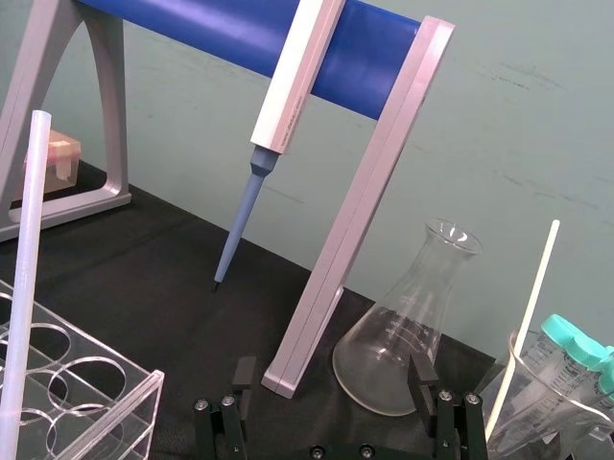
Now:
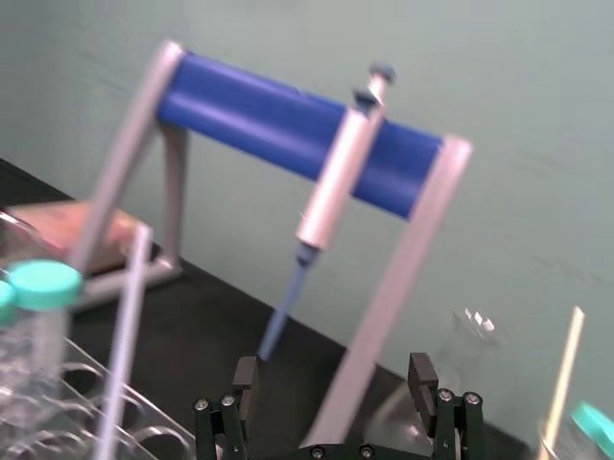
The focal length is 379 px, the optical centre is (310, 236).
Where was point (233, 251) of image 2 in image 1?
[193, 181]
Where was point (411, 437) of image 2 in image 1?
[379, 356]
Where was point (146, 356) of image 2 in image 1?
[88, 287]
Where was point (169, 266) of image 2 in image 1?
[115, 192]
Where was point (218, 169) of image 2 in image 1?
[170, 88]
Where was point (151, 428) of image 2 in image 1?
[81, 359]
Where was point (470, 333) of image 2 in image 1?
[443, 244]
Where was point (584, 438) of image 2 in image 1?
[553, 347]
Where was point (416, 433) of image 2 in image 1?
[384, 352]
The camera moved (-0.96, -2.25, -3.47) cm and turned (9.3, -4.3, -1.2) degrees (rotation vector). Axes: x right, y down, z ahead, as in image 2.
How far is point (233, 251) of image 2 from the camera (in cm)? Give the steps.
Match in image 1: (193, 181)
Lens distortion: small
Without the rotation = (193, 181) rotated by (-9.3, 4.3, 1.2) degrees = (225, 241)
Disparity in y = 241 - 251 = -10 px
Pixels from centre = 241 - 236 = 5 px
Depth = (focal length * move down - pixels from centre * move ahead) / disparity = (379 * (-2.25) - 5 * (-3.47)) / (-10) = (-852.75 - (-17.35)) / (-10) = -835.4 / (-10) = 83.5 cm
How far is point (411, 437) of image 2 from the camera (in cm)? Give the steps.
Match in image 1: (379, 356)
Lens distortion: small
Without the rotation = (379, 356) rotated by (-9.3, 4.3, 1.2) degrees = (411, 433)
Disparity in y = 433 - 437 = -4 px, too small to triangulate
Estimated depth ≈ 28.9 cm
